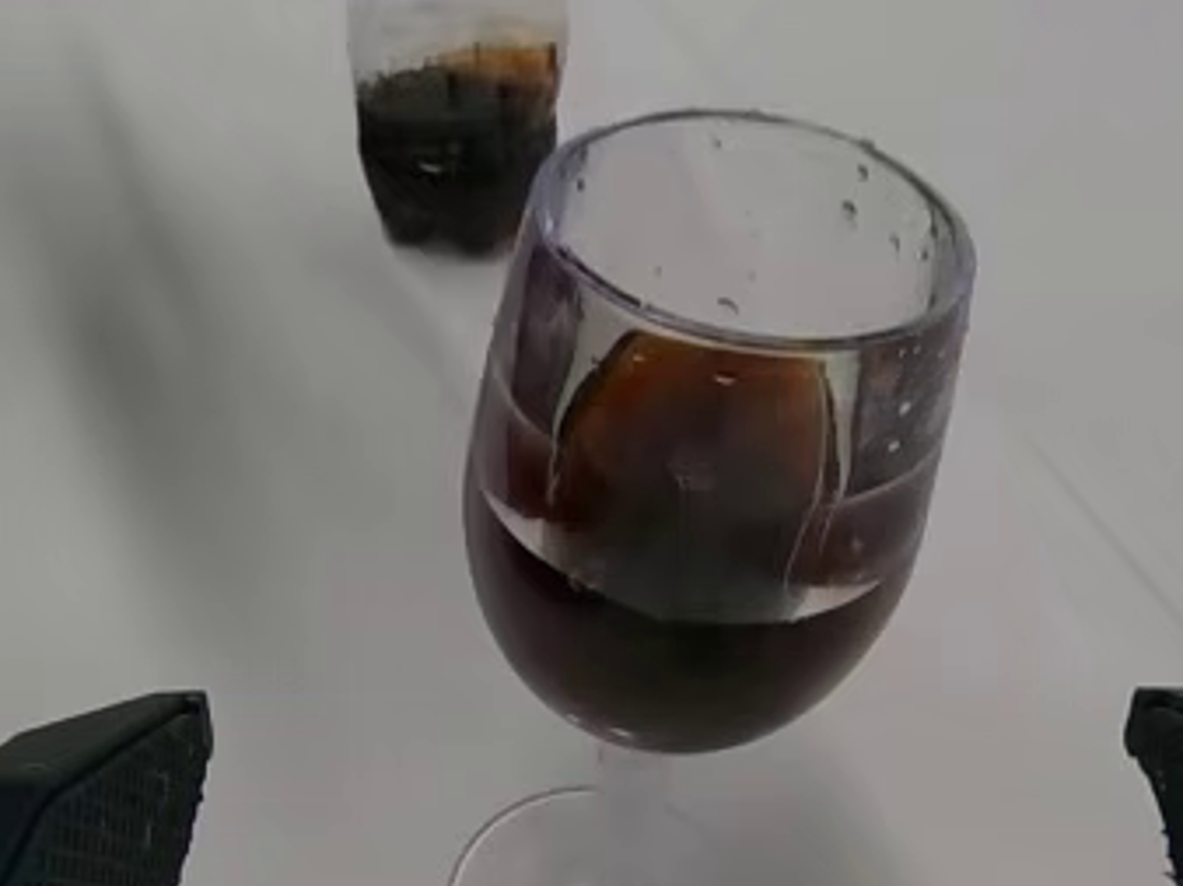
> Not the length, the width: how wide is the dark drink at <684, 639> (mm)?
63
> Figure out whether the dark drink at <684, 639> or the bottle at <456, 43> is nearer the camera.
dark drink
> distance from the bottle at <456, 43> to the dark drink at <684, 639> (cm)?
28.1
